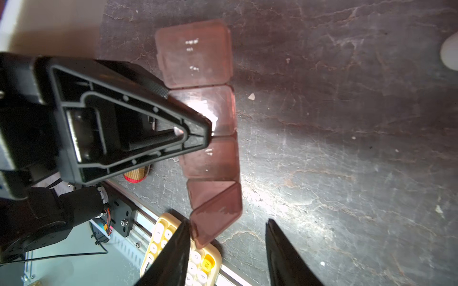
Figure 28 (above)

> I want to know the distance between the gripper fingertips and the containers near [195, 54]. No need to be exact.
94 mm, roughly.
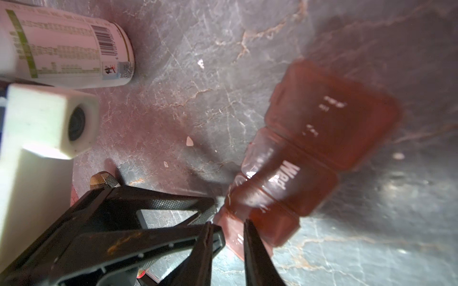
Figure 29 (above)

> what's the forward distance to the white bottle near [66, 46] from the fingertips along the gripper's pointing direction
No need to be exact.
66 mm ahead.
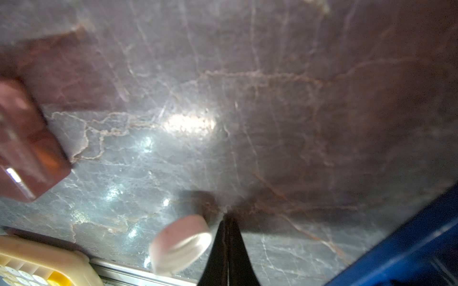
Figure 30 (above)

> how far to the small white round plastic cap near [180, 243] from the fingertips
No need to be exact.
About 26 mm from the small white round plastic cap near [180, 243].
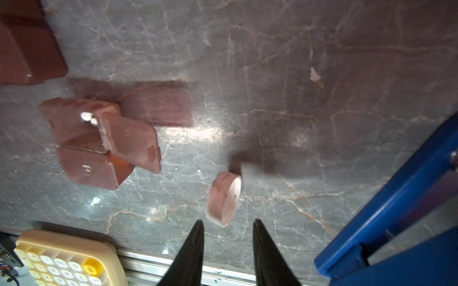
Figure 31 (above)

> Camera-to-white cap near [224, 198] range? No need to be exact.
That's 98 mm.
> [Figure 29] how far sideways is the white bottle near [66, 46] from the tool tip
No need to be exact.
My estimate is 109 mm to the left.
